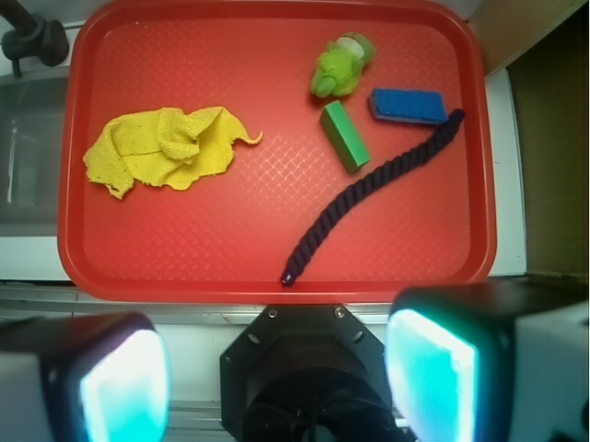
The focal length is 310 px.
Would you mind estimating how wide the fuzzy yellow-green plush toy located at (341, 64) is? Report lengths in cm.
3.9 centimeters
Width across the blue block located at (396, 105), please. Report lengths in cm.
2.9 centimeters
If I drew a straight line from the green block located at (335, 120) to the fuzzy yellow-green plush toy located at (341, 64), how long would it be? Report lengths in cm.
5.0 centimeters
The green block located at (335, 120) length? Report lengths in cm.
6.1 centimeters
How long is the blue block located at (396, 105)? Report lengths in cm.
6.9 centimeters
Where along the depth axis is the blue block located at (396, 105), counting from the camera? Report lengths in cm.
27.3 centimeters
